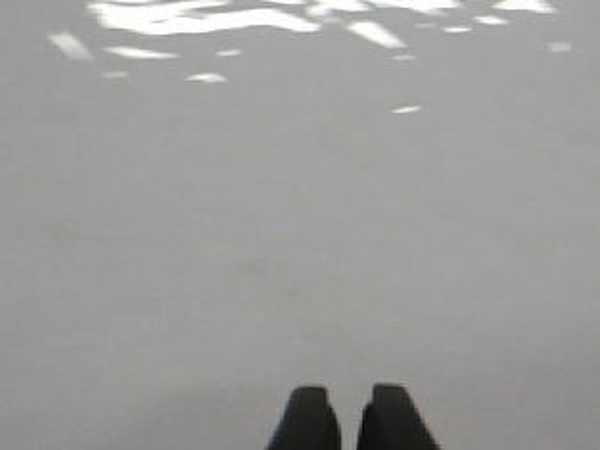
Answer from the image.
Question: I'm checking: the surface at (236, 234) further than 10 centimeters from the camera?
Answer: yes

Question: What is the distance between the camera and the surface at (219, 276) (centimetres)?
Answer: Maybe 17.3 centimeters.

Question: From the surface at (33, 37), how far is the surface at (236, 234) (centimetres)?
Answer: About 5.2 centimeters.

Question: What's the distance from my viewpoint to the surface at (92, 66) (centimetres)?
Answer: Its depth is about 17.8 centimeters.

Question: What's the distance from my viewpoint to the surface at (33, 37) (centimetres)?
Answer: The camera is 17.7 centimeters from the surface at (33, 37).

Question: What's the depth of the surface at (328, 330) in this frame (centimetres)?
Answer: I'd estimate 17.5 centimeters.

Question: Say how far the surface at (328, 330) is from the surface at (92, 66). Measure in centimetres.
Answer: Roughly 6.6 centimeters.

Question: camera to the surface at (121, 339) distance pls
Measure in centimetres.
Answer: It's roughly 16.7 centimeters from the lens.

